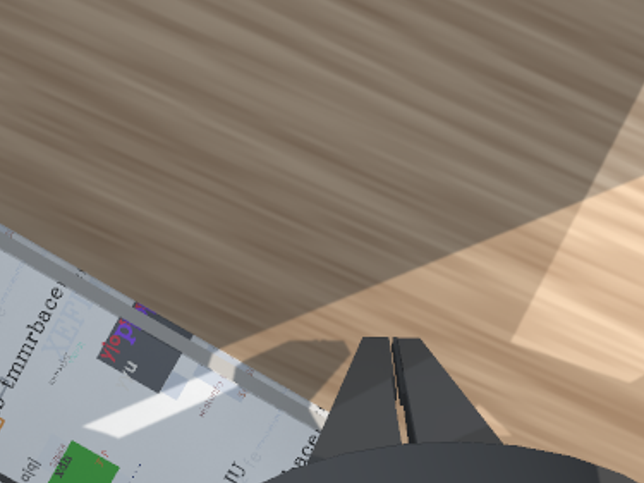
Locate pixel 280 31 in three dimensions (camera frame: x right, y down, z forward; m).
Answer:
(-0.011, -0.054, 0.146)

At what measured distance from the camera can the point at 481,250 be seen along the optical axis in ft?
0.520

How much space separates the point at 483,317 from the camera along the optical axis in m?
0.163

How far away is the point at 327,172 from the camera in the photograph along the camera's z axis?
15.5 cm

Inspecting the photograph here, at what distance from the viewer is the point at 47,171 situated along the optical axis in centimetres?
15.7

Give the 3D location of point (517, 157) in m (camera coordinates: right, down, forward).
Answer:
(0.051, -0.022, 0.152)

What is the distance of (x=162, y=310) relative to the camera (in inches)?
6.51

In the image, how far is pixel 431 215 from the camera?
15.7 cm

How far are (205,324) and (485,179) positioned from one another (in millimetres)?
86

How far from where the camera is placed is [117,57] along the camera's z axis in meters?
0.149

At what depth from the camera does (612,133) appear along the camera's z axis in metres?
0.150

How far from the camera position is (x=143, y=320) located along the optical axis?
0.530 ft

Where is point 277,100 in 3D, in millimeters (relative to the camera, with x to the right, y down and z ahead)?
(-12, -37, 150)
